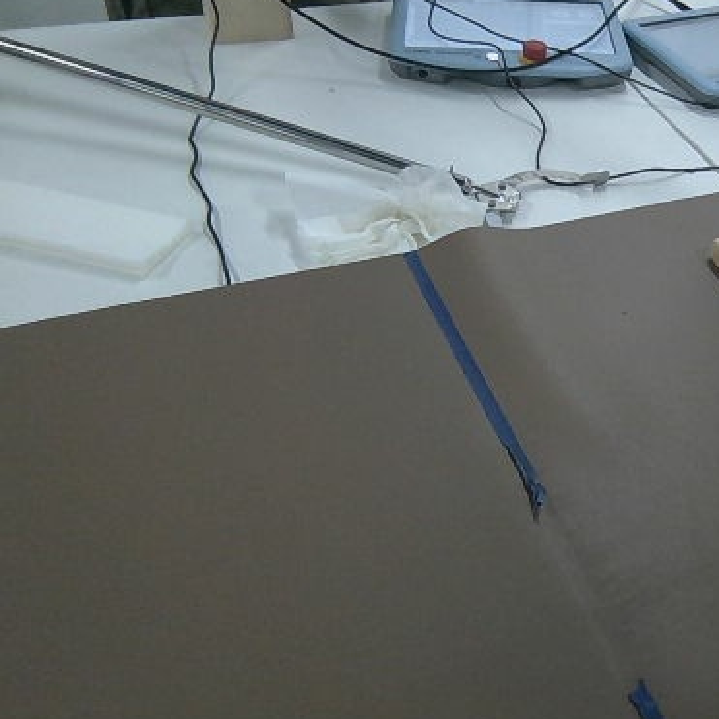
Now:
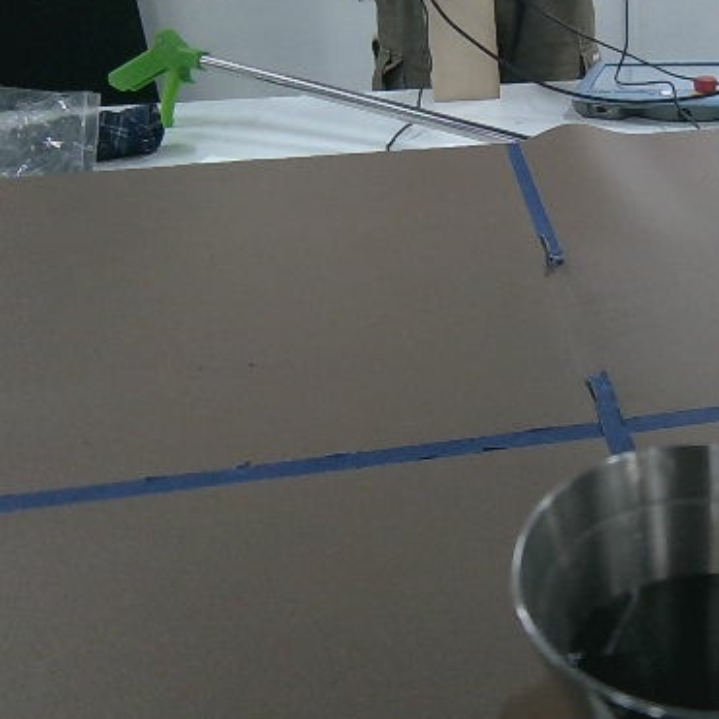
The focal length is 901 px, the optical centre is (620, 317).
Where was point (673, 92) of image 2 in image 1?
[500, 56]
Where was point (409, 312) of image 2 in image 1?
[425, 606]
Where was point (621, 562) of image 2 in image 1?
out of view
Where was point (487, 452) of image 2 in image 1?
out of view
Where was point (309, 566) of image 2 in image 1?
out of view
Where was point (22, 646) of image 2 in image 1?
out of view
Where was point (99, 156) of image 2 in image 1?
out of view
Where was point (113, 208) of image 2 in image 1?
out of view
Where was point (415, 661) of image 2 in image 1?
out of view
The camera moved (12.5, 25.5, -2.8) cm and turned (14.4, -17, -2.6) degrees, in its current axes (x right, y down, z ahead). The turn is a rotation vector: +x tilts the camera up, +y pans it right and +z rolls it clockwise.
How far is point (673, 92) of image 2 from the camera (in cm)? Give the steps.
Match in image 1: (500, 56)
Lens distortion: small
Without the rotation = (500, 56) rotated by (-14.4, 17, 2.6) degrees = (777, 291)
Disparity in y = 291 − 92 = 199 px
Pixels from centre = 291 − 317 = -26 px
Depth = (focal length × move down − pixels from centre × move ahead) ÷ disparity = (901 × 25.5 − (-26) × (-2.8)) ÷ 199 = (22975.5 − 72.8) ÷ 199 = 22902.7 ÷ 199 = 115.1 cm
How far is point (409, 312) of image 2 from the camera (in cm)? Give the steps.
Match in image 1: (425, 606)
Lens distortion: small
Without the rotation = (425, 606) rotated by (-14.4, 17, 2.6) degrees = (670, 870)
Disparity in y = 870 − 312 = 558 px
Pixels from centre = 870 − 317 = 553 px
Depth = (focal length × move down − pixels from centre × move ahead) ÷ disparity = (901 × 25.5 − 553 × (-2.8)) ÷ 558 = (22975.5 − (-1548.4)) ÷ 558 = 24523.9 ÷ 558 = 43.9 cm
